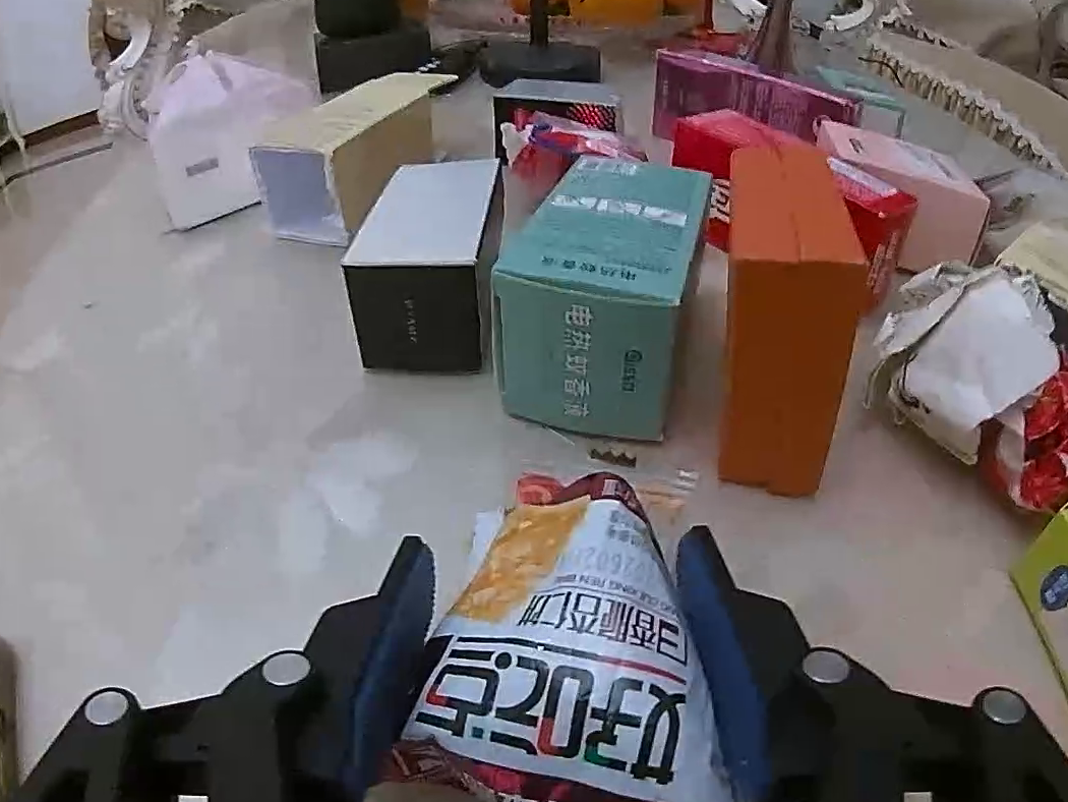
Q: How far off is the snack bag seen at (576,688) from whoever took this picture?
(A) 8 cm
(B) 5 cm
(C) 13 cm
(D) 3 cm
A: (A) 8 cm
Q: How wide does the teal box seen at (601,311) measure?
(A) 5 cm
(B) 8 cm
A: (A) 5 cm
Q: Which has more distance from the camera: the teal box seen at (601,311) or the pale marble table seen at (77,393)?
(A) the teal box
(B) the pale marble table
A: (B) the pale marble table
Q: quick check: the dark grey box seen at (418,281) or the orange box seen at (789,342) closer to cam?
(A) the dark grey box
(B) the orange box
A: (B) the orange box
